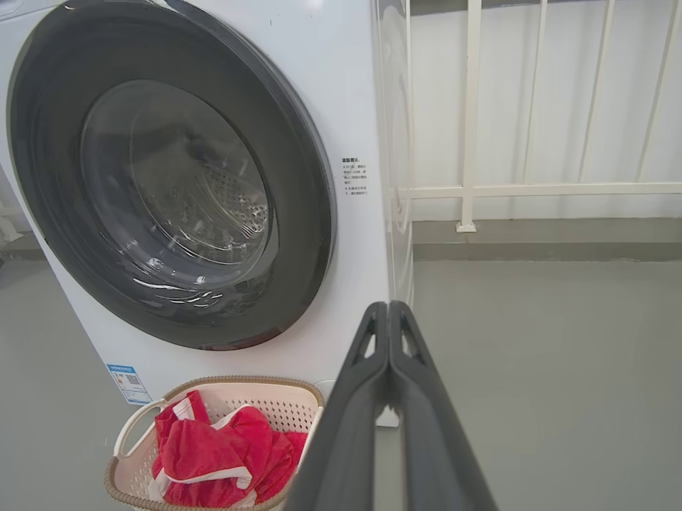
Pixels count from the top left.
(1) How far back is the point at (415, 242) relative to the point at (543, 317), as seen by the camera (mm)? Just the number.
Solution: 428
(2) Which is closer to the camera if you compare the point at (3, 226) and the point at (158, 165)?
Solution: point at (158, 165)
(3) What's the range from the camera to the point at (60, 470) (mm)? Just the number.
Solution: 679
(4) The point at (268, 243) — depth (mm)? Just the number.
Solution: 520
